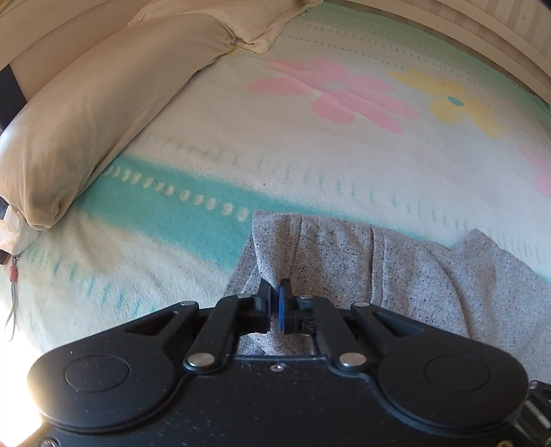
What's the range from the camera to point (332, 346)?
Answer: I'd say 6.6 cm.
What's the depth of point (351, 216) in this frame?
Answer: 28.5 cm or so.
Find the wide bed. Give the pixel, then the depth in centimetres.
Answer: (310, 164), 32.0 cm
